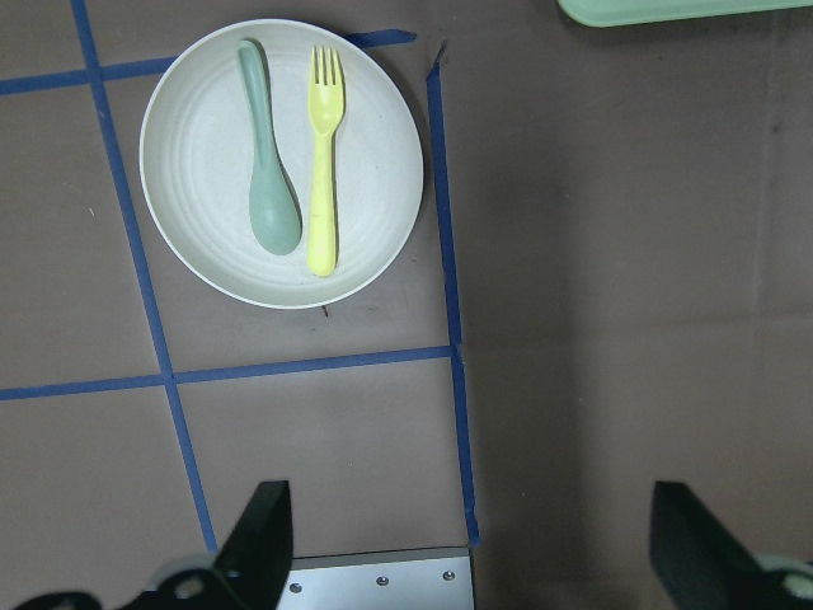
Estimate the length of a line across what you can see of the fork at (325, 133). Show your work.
Actual size ~ 16.1 cm
Opposite edges: (325, 50), (325, 276)
Size in the image = 276 - 50 = 226 px
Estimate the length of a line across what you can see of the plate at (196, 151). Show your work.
Actual size ~ 20.1 cm
Opposite edges: (140, 163), (422, 163)
Size in the image = 422 - 140 = 282 px
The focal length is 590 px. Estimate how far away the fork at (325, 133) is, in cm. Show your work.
Distance from the camera = focal length * actual size / size in the image = 590 * 16.1 / 226 = 42.0 cm
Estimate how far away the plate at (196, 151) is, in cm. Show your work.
Distance from the camera = focal length * actual size / size in the image = 590 * 20.1 / 282 = 42.1 cm
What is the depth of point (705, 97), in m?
0.42
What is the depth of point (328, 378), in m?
0.49
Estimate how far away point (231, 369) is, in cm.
48.4
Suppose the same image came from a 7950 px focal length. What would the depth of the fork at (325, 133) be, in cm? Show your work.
Distance from the camera = focal length * actual size / size in the image = 7950 * 16.1 / 226 = 566.3 cm
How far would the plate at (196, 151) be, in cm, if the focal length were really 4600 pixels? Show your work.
Distance from the camera = focal length * actual size / size in the image = 4600 * 20.1 / 282 = 327.9 cm
